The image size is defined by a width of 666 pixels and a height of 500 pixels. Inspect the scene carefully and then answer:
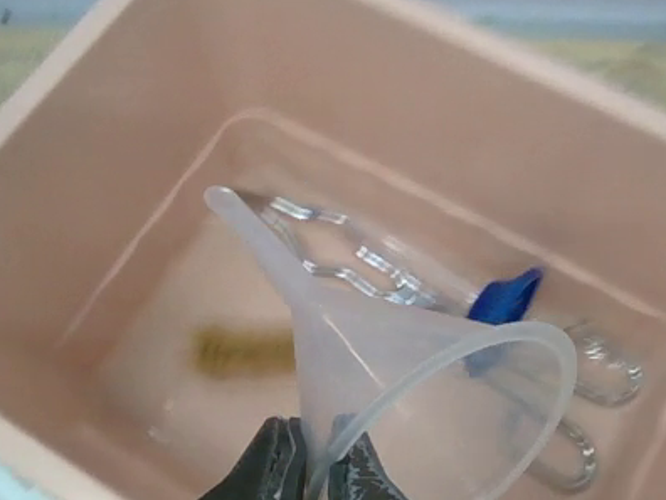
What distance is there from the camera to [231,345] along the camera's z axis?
0.364 metres

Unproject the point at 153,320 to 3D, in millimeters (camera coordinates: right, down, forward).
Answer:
(-92, 37, 373)

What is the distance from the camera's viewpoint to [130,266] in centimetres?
35.5

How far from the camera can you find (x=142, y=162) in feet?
1.082

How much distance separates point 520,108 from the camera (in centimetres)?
27.3

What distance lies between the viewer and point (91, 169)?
0.304 m

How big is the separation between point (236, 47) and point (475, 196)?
0.126m

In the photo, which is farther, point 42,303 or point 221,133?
point 221,133

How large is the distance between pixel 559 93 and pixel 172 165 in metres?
0.183

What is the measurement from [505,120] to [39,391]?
0.776ft

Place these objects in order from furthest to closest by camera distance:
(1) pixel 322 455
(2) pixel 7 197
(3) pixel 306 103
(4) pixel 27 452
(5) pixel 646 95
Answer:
(5) pixel 646 95 > (3) pixel 306 103 > (2) pixel 7 197 > (4) pixel 27 452 > (1) pixel 322 455

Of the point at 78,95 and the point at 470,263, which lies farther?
the point at 470,263

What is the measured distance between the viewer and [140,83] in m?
0.305

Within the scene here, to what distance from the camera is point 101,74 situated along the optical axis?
0.929ft

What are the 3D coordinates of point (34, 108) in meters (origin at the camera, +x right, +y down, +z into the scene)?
(-0.105, -0.049, 0.263)

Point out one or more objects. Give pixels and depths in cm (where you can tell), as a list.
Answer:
- open pink tub (56, 137): 27.8 cm
- clear funnel (426, 381)

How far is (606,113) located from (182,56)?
176 millimetres

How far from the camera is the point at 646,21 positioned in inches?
18.09
